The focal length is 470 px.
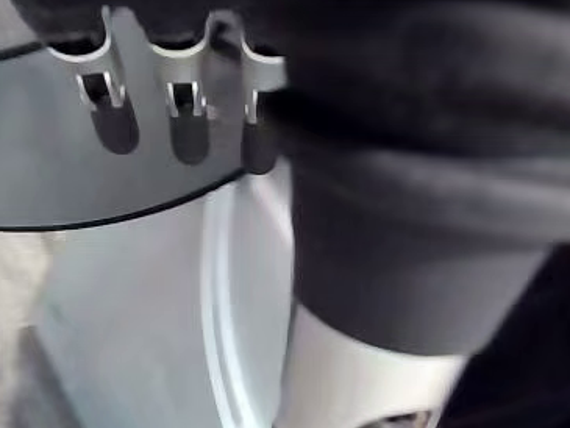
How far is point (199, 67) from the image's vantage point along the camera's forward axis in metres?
0.103

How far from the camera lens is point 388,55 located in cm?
4.4

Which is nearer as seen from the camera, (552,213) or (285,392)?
(552,213)

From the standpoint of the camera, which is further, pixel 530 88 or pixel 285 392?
pixel 285 392

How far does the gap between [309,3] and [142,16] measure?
0.023 m

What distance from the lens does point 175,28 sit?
0.061 meters

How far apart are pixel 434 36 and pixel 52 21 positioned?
4.7 centimetres

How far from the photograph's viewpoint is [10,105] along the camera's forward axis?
0.129m

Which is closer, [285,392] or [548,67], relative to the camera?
[548,67]

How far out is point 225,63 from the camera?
12.1 cm

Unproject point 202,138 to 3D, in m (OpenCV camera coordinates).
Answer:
(-0.022, -0.019, 0.123)

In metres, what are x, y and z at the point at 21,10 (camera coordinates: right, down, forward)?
(-0.035, -0.026, 0.062)

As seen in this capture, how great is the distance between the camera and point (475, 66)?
1.93 inches

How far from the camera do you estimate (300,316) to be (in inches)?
2.45

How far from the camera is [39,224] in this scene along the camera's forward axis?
134mm

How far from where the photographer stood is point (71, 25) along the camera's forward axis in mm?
65

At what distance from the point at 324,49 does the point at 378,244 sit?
0.066 ft

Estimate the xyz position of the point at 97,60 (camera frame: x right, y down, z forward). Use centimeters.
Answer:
(-3.7, -3.0, 9.4)

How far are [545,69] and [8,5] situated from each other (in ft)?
0.441
